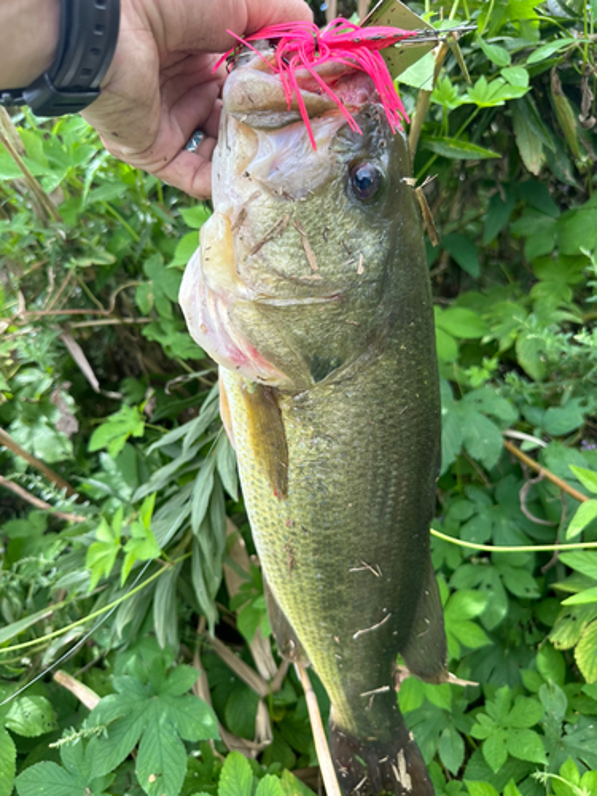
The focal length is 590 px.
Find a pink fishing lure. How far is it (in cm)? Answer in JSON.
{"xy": [331, 50], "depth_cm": 26.1}
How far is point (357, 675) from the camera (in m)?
0.366
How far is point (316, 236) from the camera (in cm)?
27.7
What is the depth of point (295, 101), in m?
0.261
